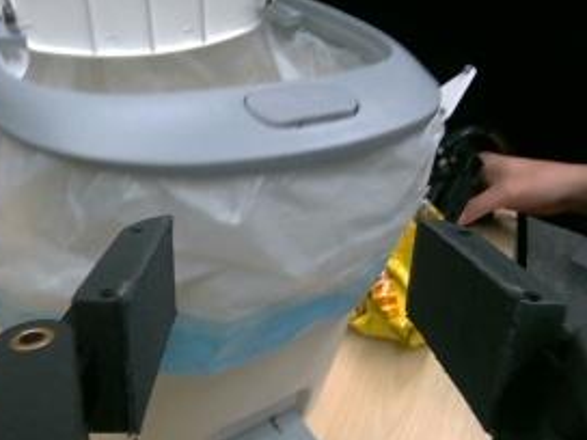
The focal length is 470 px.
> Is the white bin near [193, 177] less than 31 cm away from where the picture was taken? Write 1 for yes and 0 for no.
1
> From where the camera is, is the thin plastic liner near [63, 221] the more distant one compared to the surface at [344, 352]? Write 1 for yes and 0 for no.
0
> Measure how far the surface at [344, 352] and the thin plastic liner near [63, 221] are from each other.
Approx. 29.1 cm
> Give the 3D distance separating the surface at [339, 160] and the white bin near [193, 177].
Approx. 4.8 cm
